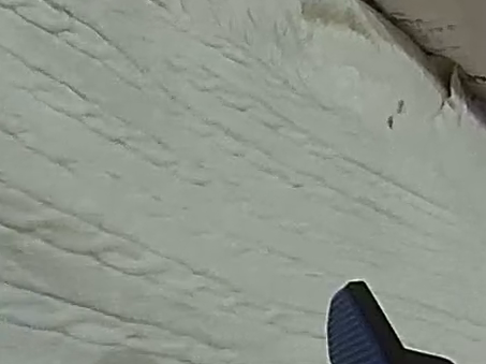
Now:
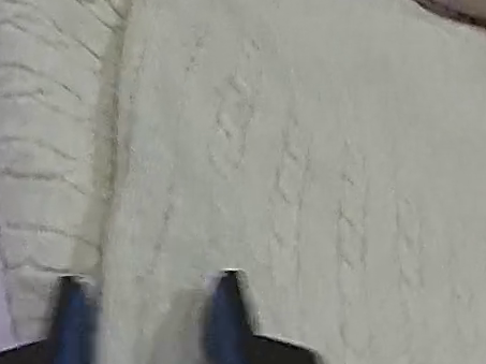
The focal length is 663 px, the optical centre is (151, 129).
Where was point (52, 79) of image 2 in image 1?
out of view
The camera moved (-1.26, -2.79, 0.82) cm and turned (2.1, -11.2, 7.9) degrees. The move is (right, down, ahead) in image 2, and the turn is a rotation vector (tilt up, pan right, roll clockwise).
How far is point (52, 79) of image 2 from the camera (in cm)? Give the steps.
Match in image 1: out of view, so can't triangulate
Estimated depth ≈ 15.8 cm
